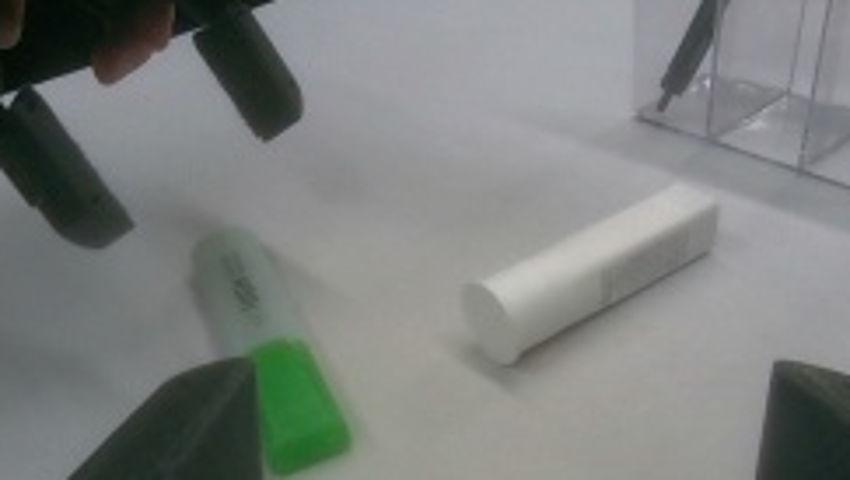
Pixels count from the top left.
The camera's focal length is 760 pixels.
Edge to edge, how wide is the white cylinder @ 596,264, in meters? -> I'd put it at 0.025 m.
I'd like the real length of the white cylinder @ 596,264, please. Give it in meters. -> I'd guess 0.090 m.
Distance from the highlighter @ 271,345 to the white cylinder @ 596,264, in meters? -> Close to 0.101 m.
